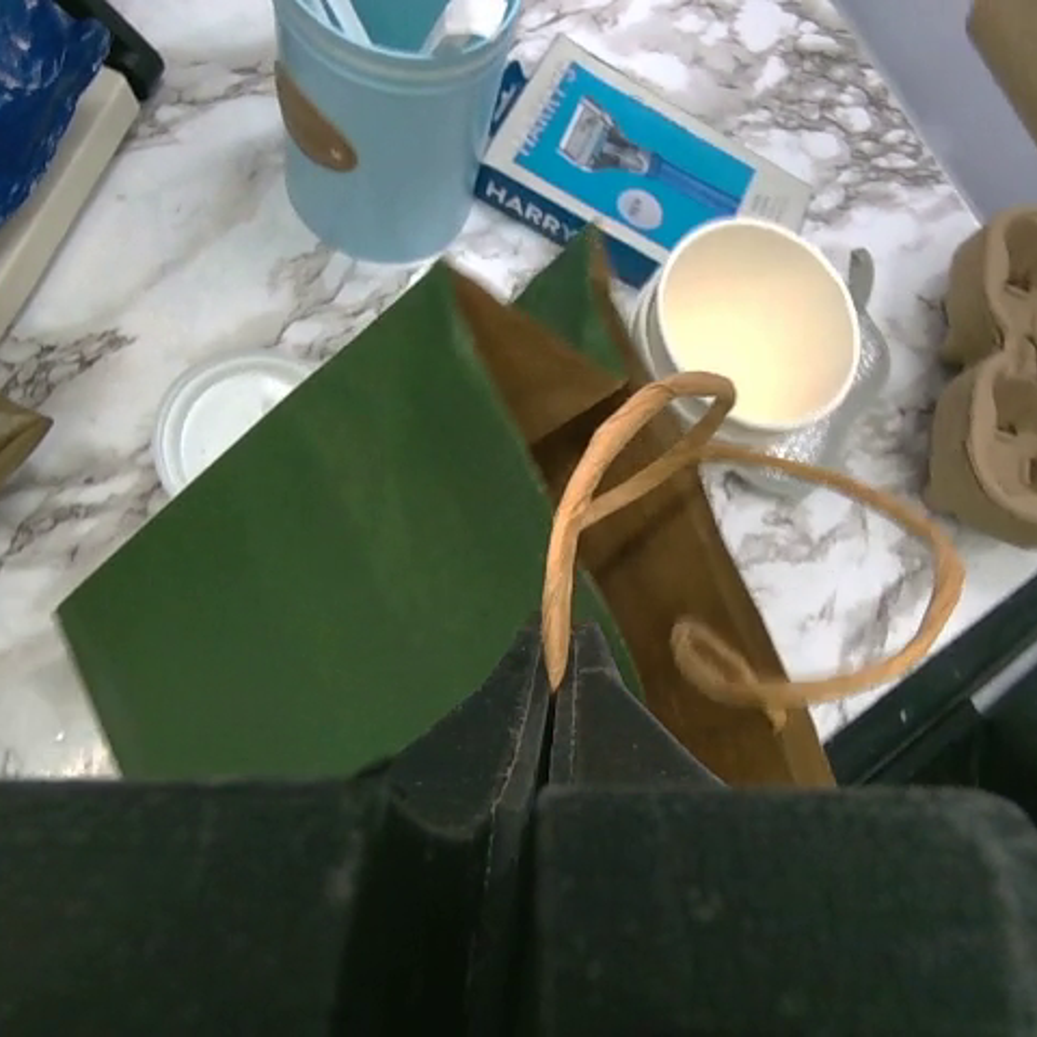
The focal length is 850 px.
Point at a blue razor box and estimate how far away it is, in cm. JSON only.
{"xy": [586, 150], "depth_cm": 50.5}
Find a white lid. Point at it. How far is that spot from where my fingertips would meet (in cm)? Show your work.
Where the fingertips would meet: at (563, 635), depth ≈ 14.9 cm
White lid: at (217, 400), depth ≈ 41.5 cm
Ahead = object depth − fingertip depth = 41.5 − 14.9 = 26.6 cm
Right of the fingertips ≈ -18.2 cm
Down from the fingertips ≈ -8.2 cm
Total distance = √(ahead² + right² + down²) = √(26.6² + (-18.2)² + (-8.2)²) = 33.3 cm
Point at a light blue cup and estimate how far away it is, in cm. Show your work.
Location: (389, 195)
Edge pixels: (290, 131), (487, 131)
Size in pixels = 487 − 290 = 197 px
True size ≈ 9.4 cm
Depth = focal length × true size ÷ size in pixels = 850 × 9.4 ÷ 197 = 40.6 cm
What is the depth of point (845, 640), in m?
0.508
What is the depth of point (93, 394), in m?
0.418
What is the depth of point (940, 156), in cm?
66.6
